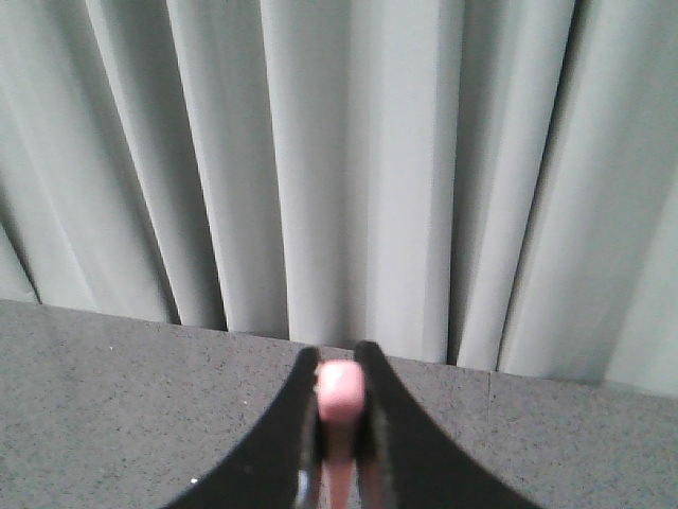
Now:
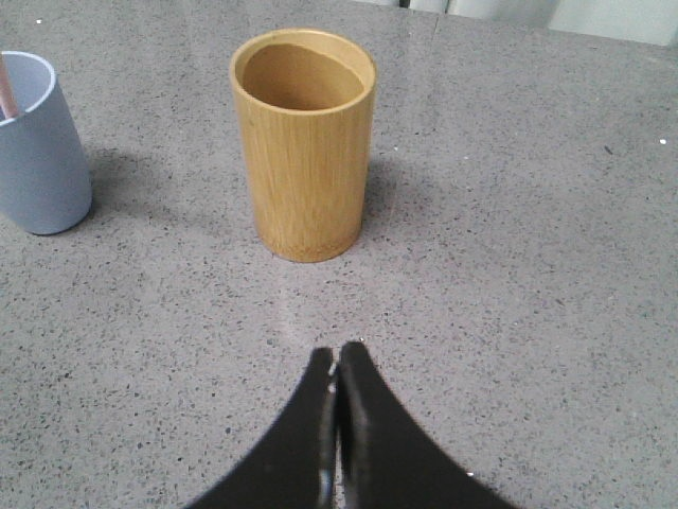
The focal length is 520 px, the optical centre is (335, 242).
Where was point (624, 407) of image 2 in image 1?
out of view
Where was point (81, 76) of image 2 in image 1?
[119, 482]
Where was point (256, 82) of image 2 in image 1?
out of view
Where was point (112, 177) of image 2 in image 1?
out of view
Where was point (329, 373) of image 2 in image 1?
on the gripper
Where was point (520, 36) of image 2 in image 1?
[582, 400]
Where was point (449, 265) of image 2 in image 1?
out of view
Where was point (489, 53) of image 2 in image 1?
[553, 427]
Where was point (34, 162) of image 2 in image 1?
out of view
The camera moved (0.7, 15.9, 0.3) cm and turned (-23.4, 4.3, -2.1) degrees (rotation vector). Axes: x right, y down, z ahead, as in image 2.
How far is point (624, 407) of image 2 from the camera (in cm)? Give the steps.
Match in image 1: out of view, so can't triangulate
Estimated depth: about 30.8 cm
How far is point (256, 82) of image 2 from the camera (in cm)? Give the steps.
Match in image 1: out of view, so can't triangulate
Estimated depth: about 31.3 cm
